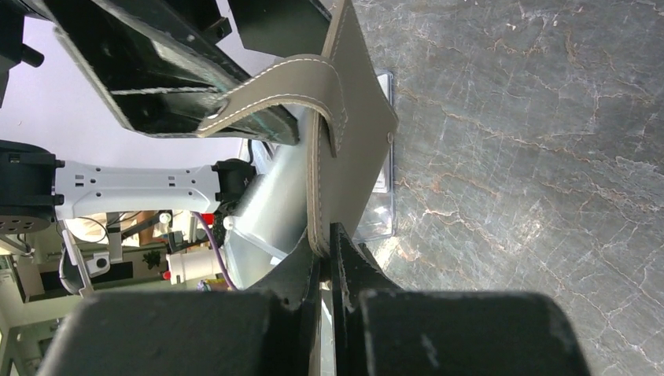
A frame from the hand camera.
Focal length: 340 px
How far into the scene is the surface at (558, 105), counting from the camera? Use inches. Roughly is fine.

10 inches

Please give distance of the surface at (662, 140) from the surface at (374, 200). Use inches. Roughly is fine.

11 inches

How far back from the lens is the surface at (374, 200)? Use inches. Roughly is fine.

17 inches

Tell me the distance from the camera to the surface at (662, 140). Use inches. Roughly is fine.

8 inches

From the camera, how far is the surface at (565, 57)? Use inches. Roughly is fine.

9 inches

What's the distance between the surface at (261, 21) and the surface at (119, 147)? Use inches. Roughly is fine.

28 inches

